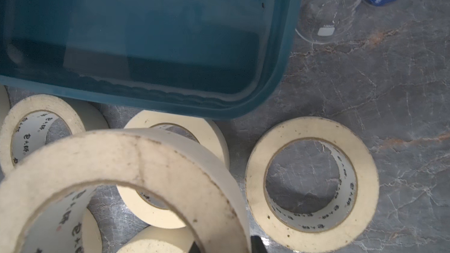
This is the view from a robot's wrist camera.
What's the art tape roll @ [317, 232]'s width (millimeters)? A rough figure will do. Reply in plain English. The physical width of the art tape roll @ [317, 232] comes out to 114 mm.
For this image, determine the depth of the art tape roll @ [317, 232]. I need it in millimeters. A rough figure will do. Reply in plain English. Along the camera's viewing axis, the art tape roll @ [317, 232] is 181 mm out.
